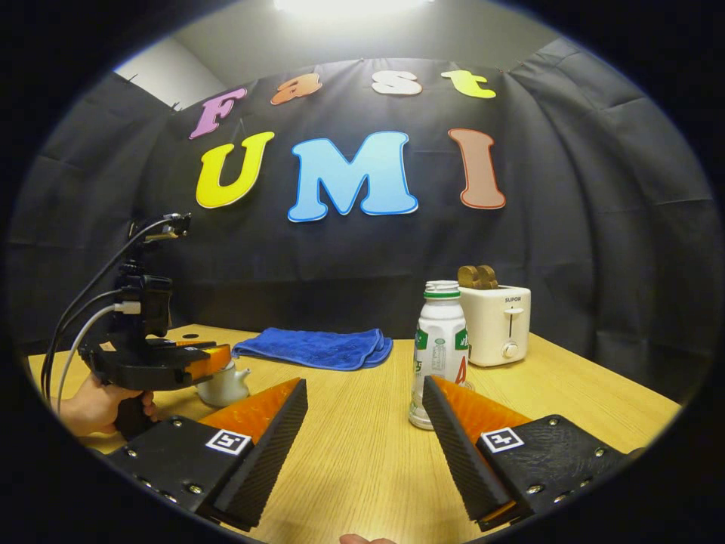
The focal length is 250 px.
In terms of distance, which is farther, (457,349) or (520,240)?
(520,240)

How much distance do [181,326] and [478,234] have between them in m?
1.077

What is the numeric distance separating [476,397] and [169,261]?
0.962 meters

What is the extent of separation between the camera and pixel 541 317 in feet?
1.880

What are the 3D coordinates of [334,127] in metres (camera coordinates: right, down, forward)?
(-0.089, -0.529, 0.640)

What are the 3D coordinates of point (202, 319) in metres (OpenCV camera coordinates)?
(-0.581, 0.193, 0.713)

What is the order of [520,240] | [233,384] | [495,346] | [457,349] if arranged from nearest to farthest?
1. [457,349]
2. [233,384]
3. [495,346]
4. [520,240]

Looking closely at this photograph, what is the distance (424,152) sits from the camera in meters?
0.609

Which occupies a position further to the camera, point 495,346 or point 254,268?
point 254,268

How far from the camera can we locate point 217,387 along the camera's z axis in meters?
0.243

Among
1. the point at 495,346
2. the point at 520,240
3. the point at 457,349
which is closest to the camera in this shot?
the point at 457,349

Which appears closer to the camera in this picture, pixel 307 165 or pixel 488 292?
pixel 488 292

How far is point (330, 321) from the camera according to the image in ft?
2.148

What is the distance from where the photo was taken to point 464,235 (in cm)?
60.8

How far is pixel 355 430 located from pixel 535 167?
0.914 meters

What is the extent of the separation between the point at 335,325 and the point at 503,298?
446 millimetres

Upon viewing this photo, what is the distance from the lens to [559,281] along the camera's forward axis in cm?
55.9

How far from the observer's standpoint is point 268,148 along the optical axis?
26.12 inches

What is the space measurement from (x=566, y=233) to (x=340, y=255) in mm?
721

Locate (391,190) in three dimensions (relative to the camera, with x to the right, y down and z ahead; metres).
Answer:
(0.078, -0.251, 0.610)

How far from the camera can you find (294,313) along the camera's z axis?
66.7 centimetres

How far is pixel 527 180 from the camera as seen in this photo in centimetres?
58.1

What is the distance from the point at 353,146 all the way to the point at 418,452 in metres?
0.788
